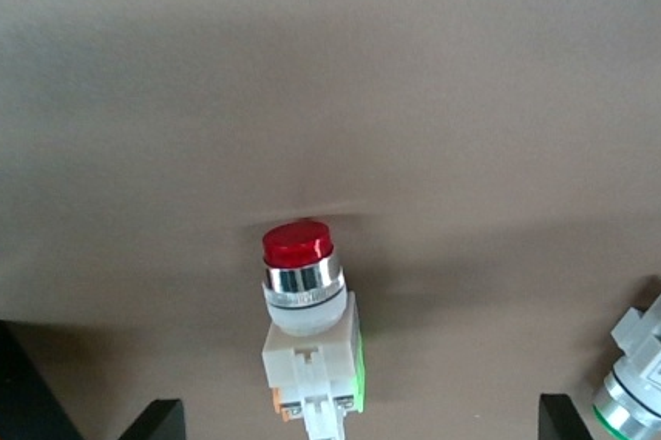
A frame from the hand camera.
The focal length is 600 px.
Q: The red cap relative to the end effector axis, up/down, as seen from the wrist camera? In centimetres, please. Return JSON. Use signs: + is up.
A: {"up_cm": 4.0}
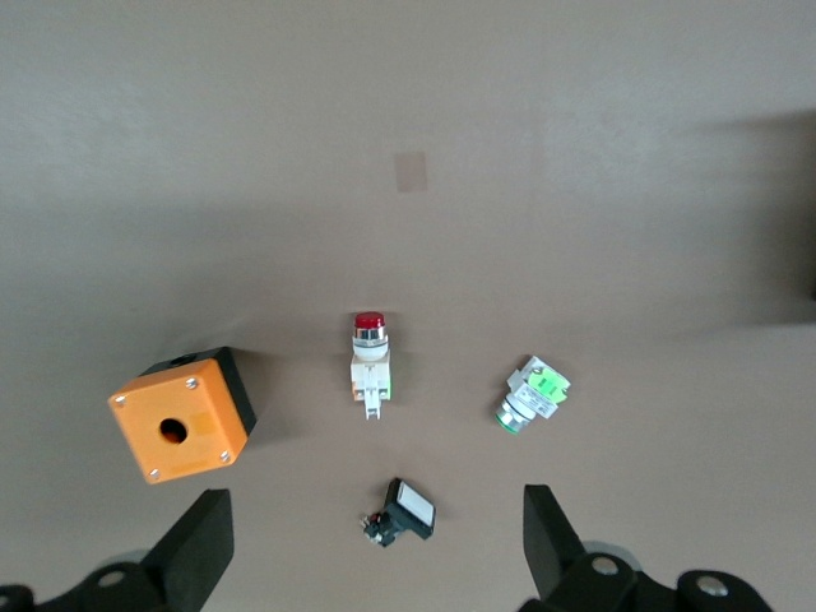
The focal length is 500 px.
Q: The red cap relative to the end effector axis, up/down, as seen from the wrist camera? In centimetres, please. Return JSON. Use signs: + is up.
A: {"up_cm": 3.6}
